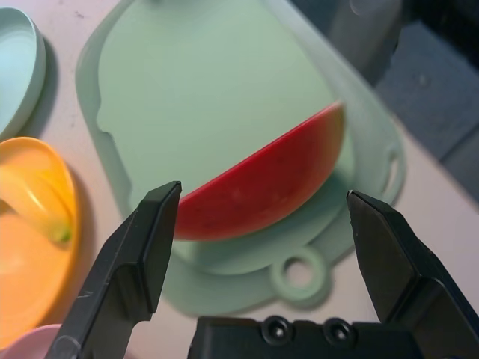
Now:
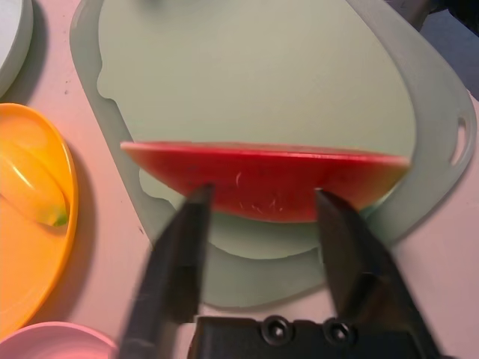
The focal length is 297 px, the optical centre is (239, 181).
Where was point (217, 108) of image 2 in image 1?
[195, 140]
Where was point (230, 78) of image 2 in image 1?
[206, 115]
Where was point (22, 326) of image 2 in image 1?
[34, 326]
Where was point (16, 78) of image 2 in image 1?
[31, 113]
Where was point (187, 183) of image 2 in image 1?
moved
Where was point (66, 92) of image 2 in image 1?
[72, 125]
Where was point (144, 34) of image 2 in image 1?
[136, 74]
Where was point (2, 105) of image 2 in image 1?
[17, 138]
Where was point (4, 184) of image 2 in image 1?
[19, 207]
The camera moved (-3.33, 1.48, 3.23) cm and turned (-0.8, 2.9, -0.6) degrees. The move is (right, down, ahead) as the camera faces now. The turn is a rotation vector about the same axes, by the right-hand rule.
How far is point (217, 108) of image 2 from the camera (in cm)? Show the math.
Same point in image 1: (195, 140)
Lens distortion: small
With the camera's turn undone = (195, 140) rotated by (0.8, -2.9, 0.6) degrees = (180, 135)
Parallax in x = 180 - 217 = -37 px
Pixels from centre = 180 - 239 = -59 px
Depth = (focal length * move right - pixels from centre * move ahead) / parallax = (297 * (-3.33) - (-59) * 3.23) / (-37) = (-989.01 - (-190.57)) / (-37) = -798.44 / (-37) = 21.6 cm
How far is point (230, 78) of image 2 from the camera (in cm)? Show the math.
Same point in image 1: (206, 115)
Lens distortion: small
With the camera's turn undone = (206, 115) rotated by (0.8, -2.9, 0.6) degrees = (191, 110)
Parallax in x = 191 - 230 = -39 px
Pixels from centre = 191 - 239 = -48 px
Depth = (focal length * move right - pixels from centre * move ahead) / parallax = (297 * (-3.33) - (-48) * 3.23) / (-39) = (-989.01 - (-155.04)) / (-39) = -833.97 / (-39) = 21.4 cm
